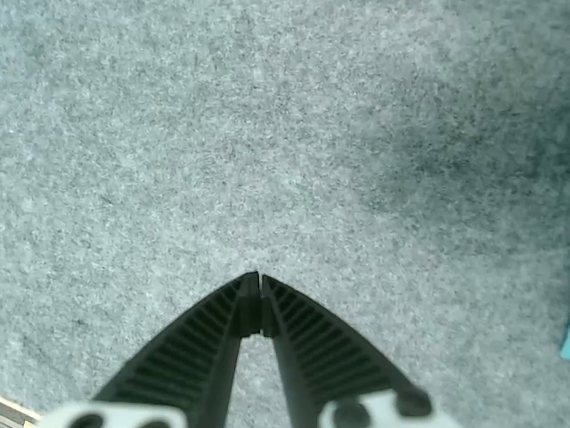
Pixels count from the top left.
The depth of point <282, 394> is 25.1 cm.
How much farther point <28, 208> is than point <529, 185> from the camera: 3.9 cm.
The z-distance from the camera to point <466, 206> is 20.3 cm.
